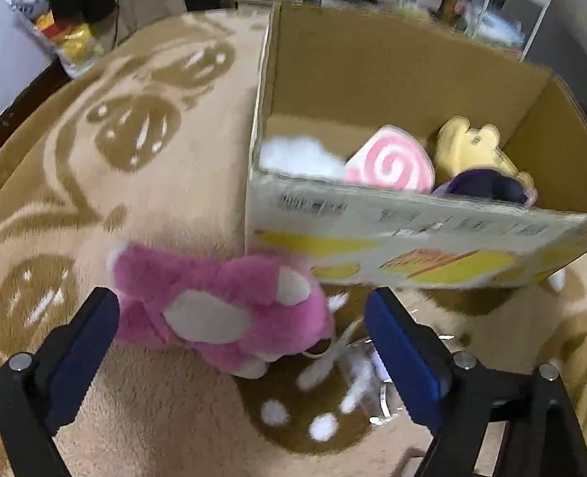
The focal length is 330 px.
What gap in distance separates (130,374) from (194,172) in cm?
15.6

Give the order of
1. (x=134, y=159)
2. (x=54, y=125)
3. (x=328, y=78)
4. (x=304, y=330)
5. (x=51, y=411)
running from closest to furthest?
(x=51, y=411) < (x=304, y=330) < (x=328, y=78) < (x=134, y=159) < (x=54, y=125)

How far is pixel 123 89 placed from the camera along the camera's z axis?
0.978ft

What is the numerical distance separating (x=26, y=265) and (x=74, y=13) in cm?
84.0

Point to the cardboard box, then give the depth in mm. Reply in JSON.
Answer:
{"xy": [409, 236], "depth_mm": 147}

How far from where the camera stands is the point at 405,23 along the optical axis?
0.183 m

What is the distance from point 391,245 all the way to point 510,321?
0.526 feet

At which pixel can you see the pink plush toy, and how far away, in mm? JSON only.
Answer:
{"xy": [224, 311], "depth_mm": 155}

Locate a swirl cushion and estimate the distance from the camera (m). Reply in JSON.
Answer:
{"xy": [390, 166], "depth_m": 0.190}

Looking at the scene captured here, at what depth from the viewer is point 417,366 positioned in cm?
8.0

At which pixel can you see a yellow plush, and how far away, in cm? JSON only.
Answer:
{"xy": [471, 148], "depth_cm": 22.6}

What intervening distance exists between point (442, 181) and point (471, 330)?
0.376ft

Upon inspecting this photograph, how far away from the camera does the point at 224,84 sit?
0.304 metres

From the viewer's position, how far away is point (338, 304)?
0.212 metres

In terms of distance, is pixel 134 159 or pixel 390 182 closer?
pixel 390 182

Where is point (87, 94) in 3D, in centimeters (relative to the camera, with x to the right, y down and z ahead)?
(-23.2, -16.1, 30.2)

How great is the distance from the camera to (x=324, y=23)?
0.187m

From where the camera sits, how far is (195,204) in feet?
0.763

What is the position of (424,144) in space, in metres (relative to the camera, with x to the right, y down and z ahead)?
(0.120, -0.080, 0.277)

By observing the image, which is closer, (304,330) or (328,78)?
(304,330)

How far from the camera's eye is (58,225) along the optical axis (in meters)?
0.217

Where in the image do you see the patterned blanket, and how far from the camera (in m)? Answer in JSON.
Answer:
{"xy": [150, 182], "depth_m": 0.240}
